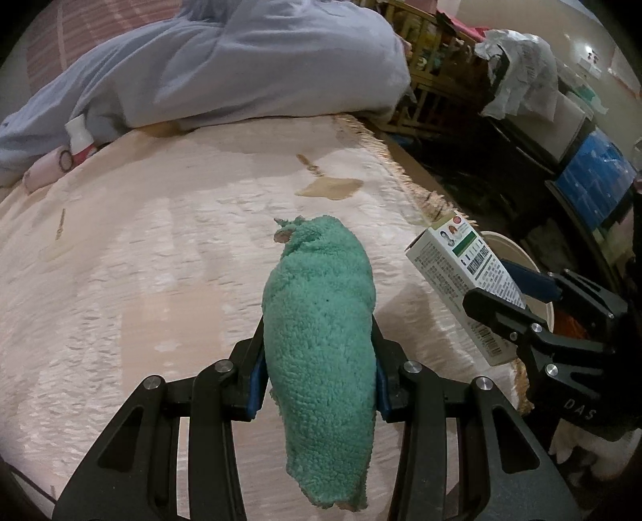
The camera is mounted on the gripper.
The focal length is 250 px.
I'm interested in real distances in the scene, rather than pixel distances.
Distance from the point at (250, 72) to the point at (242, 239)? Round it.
8 in
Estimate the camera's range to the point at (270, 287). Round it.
4 in
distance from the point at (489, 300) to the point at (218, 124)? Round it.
15 in
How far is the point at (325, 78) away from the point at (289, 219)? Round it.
8 in
